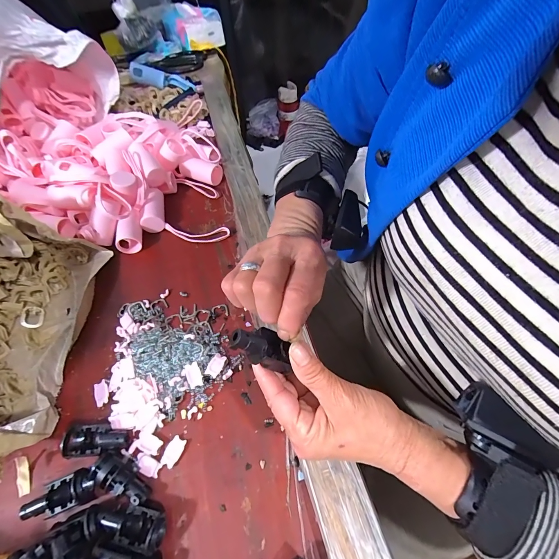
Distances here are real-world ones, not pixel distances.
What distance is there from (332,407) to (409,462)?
0.06m

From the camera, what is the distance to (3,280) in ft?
1.14

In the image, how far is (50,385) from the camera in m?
0.29

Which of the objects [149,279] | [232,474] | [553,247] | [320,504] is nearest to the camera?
[553,247]

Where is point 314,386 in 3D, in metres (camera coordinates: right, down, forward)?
(0.023, 0.074, 0.203)

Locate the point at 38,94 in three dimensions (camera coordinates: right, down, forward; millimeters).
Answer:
(-416, -318, 502)

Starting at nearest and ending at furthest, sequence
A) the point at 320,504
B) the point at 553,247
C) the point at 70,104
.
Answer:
the point at 553,247 < the point at 320,504 < the point at 70,104

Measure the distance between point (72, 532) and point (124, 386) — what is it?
113mm

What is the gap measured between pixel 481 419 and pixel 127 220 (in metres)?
0.41

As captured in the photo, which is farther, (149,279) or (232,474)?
(149,279)

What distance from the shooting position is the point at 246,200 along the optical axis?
42.3cm

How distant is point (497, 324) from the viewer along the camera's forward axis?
0.546 ft

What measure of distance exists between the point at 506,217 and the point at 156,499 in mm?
325

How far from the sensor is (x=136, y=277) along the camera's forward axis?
1.235 feet

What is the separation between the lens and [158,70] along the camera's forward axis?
573 millimetres

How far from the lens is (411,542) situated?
0.30m

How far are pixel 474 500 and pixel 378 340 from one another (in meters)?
0.18

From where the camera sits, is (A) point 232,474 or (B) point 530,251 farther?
(A) point 232,474

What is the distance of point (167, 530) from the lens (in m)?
0.23

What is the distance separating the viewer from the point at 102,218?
369mm

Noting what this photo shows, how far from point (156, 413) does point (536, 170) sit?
32.9 centimetres

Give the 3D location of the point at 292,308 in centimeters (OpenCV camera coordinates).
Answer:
(0.8, 1.9, 19.9)

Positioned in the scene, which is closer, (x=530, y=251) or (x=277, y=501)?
(x=530, y=251)
